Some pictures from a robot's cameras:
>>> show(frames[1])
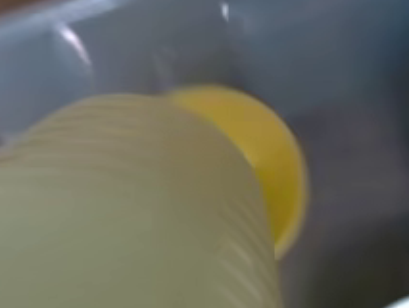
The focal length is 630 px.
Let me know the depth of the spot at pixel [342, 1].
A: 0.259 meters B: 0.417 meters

A

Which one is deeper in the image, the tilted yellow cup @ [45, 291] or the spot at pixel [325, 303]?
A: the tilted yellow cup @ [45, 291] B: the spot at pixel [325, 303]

B

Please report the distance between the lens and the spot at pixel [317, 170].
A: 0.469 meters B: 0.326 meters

B

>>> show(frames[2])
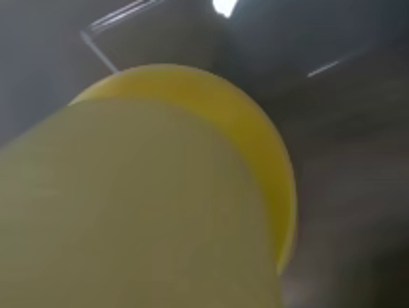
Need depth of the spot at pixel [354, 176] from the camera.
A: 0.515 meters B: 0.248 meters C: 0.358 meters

B

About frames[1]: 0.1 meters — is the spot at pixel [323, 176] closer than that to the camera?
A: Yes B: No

B

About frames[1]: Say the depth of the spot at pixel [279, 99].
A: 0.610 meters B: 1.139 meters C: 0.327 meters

C

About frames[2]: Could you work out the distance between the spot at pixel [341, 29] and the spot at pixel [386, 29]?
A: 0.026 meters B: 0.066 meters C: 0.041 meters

A

